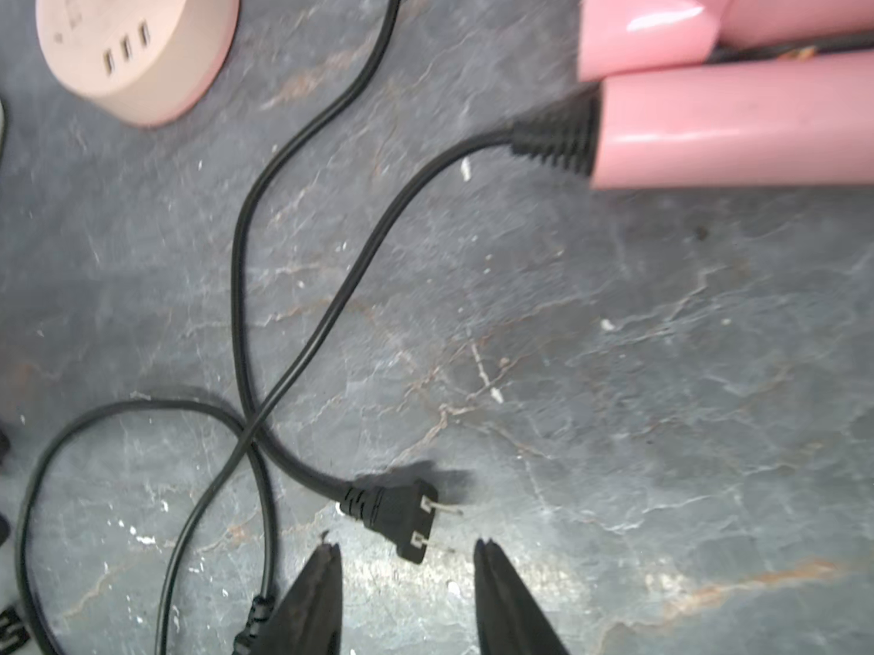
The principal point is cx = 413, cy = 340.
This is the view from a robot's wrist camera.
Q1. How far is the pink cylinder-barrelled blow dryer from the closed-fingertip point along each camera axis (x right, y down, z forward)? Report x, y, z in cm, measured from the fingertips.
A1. (12.3, -10.6, 0.9)

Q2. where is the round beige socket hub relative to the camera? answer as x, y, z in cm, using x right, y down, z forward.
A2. (-13.0, -13.0, 18.7)

